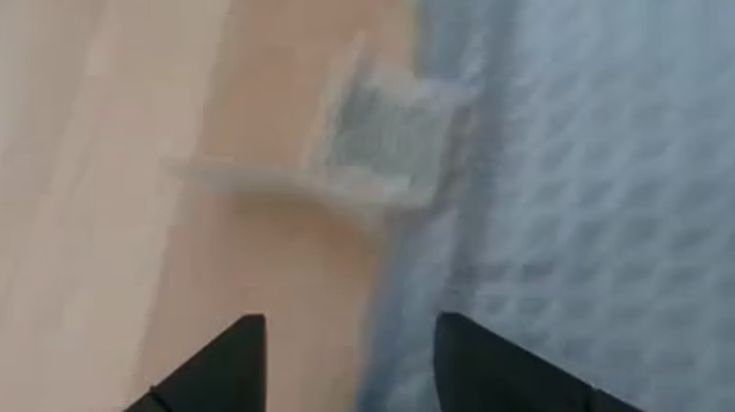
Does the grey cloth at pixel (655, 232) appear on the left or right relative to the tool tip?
right

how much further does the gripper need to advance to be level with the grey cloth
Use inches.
0.4

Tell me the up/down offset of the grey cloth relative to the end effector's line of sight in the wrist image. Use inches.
up: 0.7

